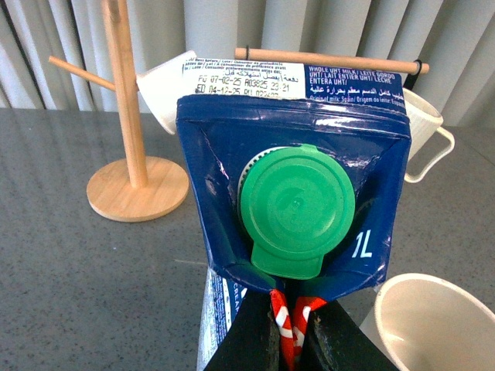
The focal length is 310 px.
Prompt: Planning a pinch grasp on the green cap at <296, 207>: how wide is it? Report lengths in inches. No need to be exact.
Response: 1 inch

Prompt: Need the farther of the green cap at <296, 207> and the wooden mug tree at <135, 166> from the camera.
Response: the wooden mug tree

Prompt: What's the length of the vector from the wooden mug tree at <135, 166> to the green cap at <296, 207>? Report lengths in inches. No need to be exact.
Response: 13 inches

